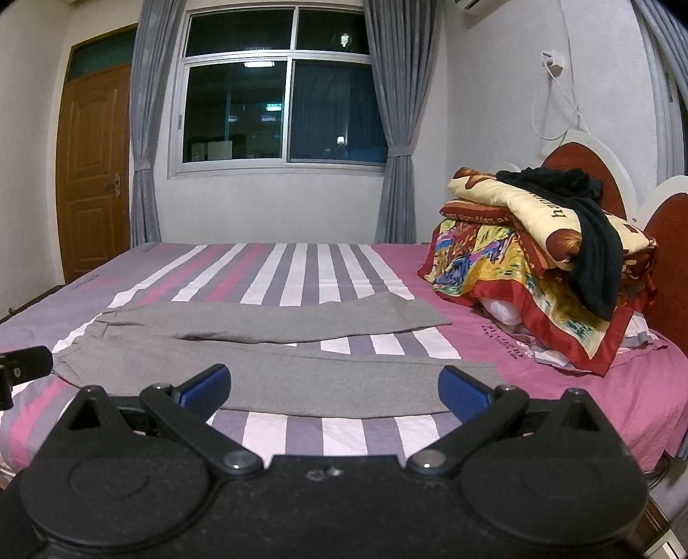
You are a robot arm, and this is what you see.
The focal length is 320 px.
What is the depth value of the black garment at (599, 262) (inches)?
19.7 inches
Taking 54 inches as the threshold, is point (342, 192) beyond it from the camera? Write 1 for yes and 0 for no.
1
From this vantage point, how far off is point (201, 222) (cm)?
204.8 centimeters
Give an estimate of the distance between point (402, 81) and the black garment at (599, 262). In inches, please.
80.4 inches
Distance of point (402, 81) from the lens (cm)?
190.2 centimeters
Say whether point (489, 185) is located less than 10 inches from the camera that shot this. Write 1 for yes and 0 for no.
0
